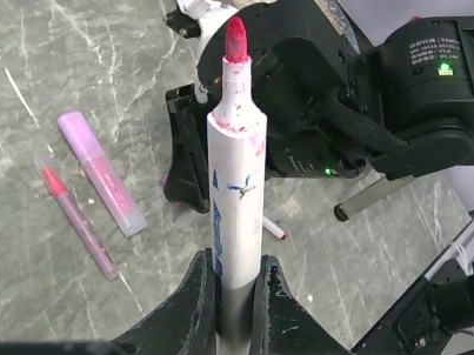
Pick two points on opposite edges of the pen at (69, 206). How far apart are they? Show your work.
Actual span: about 12.2 cm
Endpoints: (37, 153), (113, 278)
Span in the image = sqrt((113 - 37)^2 + (278 - 153)^2) = 146 px
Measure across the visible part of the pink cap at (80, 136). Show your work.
Actual span: about 4.4 cm
Endpoints: (66, 113), (92, 156)
Span in the image = sqrt((92 - 66)^2 + (156 - 113)^2) = 50 px
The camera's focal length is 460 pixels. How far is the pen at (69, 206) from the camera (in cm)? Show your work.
Distance = focal length * actual span / span in the image = 460 * 12.2 / 146 = 38.4 cm
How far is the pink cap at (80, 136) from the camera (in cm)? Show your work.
Distance = focal length * actual span / span in the image = 460 * 4.4 / 50 = 40.5 cm
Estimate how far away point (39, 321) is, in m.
0.332
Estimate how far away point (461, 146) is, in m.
0.242
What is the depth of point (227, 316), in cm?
9.3
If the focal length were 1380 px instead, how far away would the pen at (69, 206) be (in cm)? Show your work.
Distance = focal length * actual span / span in the image = 1380 * 12.2 / 146 = 115.3 cm
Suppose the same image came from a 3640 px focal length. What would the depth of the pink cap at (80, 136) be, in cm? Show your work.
Distance = focal length * actual span / span in the image = 3640 * 4.4 / 50 = 320.3 cm
